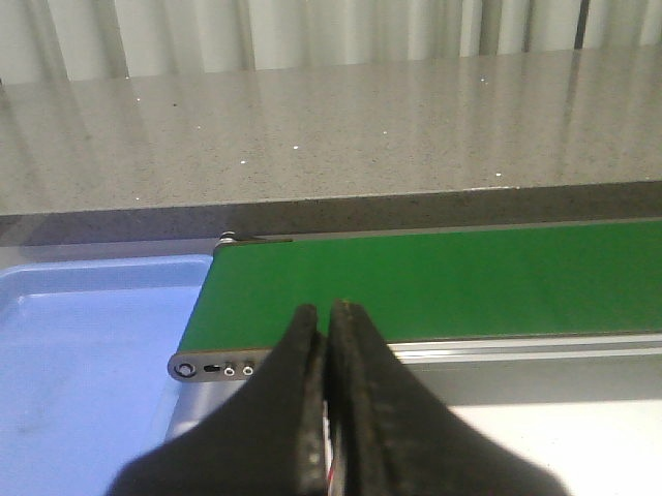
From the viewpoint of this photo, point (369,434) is seven centimetres away.
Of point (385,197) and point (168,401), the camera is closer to point (168,401).
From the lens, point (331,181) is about fifty-seven centimetres away.
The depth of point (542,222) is fifty-four centimetres.
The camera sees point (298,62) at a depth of one hundred twelve centimetres.
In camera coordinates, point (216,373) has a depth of thirty-eight centimetres.
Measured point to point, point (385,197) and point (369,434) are forty-seven centimetres apart.
